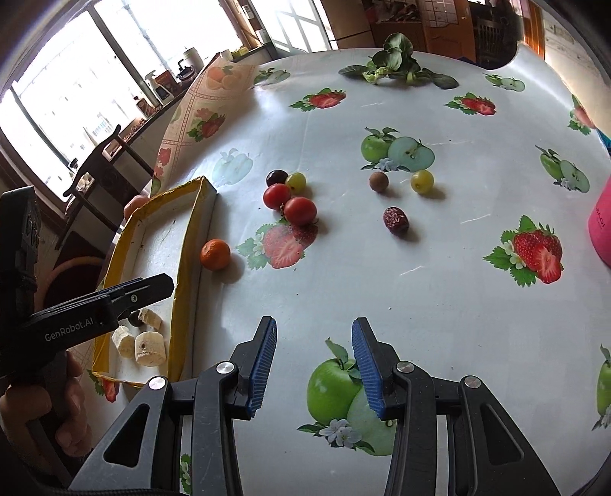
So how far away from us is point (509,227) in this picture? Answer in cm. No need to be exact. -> About 16 centimetres
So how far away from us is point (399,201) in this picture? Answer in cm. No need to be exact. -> About 22 centimetres
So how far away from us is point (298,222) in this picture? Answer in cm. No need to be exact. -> About 23 centimetres
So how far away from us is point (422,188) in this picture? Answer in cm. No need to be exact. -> About 21 centimetres
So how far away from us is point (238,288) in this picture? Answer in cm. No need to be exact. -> About 23 centimetres
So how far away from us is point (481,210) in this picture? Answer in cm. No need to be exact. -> About 18 centimetres
